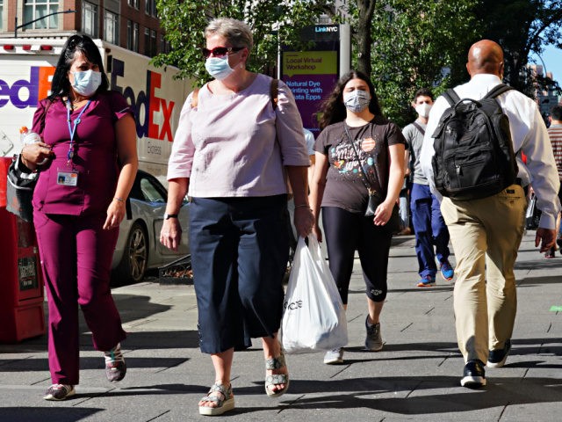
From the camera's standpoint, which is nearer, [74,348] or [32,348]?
[74,348]

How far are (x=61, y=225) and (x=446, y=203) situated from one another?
7.09ft

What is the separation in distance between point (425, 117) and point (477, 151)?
10.1m

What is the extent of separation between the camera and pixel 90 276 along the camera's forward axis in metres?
9.51

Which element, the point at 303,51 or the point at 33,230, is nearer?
the point at 33,230

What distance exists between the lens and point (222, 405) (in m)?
8.70

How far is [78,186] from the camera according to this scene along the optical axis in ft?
31.1

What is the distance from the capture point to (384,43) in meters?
72.0

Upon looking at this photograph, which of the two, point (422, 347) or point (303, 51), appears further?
point (303, 51)

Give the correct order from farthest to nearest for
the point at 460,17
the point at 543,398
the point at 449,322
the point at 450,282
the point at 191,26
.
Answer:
the point at 460,17 → the point at 191,26 → the point at 450,282 → the point at 449,322 → the point at 543,398

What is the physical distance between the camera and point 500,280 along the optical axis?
10384 millimetres

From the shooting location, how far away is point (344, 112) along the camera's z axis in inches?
486

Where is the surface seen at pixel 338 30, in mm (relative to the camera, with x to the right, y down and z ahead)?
(990, -3106, 32453)

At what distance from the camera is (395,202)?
11.7m

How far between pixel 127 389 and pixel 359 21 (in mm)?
18893

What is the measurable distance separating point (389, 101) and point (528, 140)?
204 feet

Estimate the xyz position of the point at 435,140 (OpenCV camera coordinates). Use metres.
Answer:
(0.82, -0.37, 10.00)

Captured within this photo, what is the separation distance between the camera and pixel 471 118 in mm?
9701

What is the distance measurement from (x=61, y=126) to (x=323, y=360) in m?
2.52

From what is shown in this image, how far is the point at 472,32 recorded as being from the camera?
222 ft

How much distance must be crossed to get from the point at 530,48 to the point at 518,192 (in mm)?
69253

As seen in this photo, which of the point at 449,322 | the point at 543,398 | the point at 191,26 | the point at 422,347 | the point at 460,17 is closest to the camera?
the point at 543,398

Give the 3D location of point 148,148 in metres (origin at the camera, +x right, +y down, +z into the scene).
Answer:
(-2.25, -1.07, 32.13)
